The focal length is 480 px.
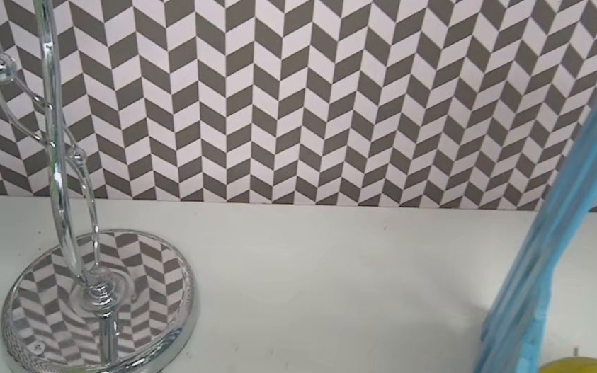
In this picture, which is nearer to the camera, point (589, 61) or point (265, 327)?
point (265, 327)

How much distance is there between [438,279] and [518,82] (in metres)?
0.201

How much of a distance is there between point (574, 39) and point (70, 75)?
469 mm

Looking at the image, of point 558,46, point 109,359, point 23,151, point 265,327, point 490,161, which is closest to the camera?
point 109,359

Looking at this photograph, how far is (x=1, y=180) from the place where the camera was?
1.645ft

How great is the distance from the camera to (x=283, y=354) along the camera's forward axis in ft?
1.286

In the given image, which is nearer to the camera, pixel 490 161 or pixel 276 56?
pixel 276 56

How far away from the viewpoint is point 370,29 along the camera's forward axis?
42.4cm

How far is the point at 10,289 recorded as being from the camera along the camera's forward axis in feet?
1.268

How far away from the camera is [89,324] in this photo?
1.215 feet

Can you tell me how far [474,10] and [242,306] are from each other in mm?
324

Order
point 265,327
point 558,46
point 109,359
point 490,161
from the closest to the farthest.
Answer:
point 109,359
point 265,327
point 558,46
point 490,161

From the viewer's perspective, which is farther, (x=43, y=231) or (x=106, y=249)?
(x=43, y=231)

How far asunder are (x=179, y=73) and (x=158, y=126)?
5.9 centimetres

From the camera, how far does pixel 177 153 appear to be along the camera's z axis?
0.484 metres

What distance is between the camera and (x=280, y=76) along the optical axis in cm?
44.3

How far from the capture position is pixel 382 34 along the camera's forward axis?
0.428 m

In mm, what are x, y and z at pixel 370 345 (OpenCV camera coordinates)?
(63, 128, 408)

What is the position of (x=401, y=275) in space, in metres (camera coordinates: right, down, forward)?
(0.102, 0.082, 0.467)

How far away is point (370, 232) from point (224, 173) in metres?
0.164

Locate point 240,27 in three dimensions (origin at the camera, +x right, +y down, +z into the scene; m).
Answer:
(-0.048, -0.129, 0.412)

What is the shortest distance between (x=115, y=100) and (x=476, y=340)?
1.264 ft

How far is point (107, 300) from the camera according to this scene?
38.6 cm
